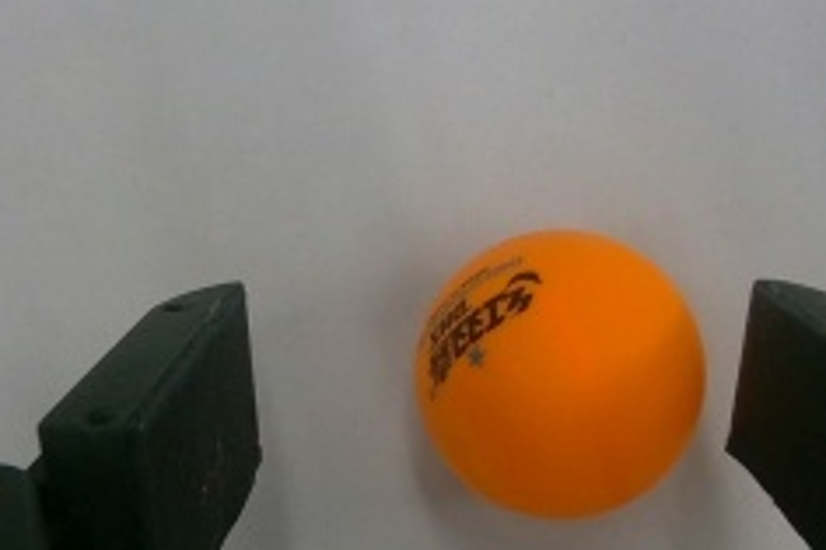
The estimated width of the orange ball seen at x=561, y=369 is 38 mm.
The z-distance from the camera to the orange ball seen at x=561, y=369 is 92 mm.
